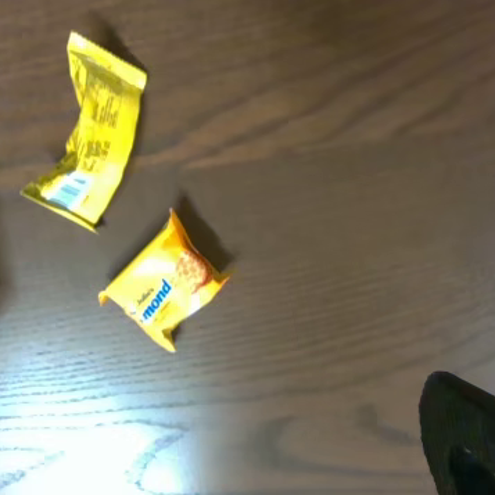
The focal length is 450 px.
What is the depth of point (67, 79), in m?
0.30
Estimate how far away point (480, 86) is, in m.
0.30
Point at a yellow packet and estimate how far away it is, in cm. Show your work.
Position in the image: (75, 190)
Edge pixels: (62, 215), (112, 55)
Size in the image = √((112 - 62)² + (215 - 55)²) = 168 px
True size ≈ 10.5 cm
Distance from the camera = focal length × true size / size in the image = 450 × 10.5 / 168 = 28.1 cm
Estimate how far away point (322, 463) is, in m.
0.32
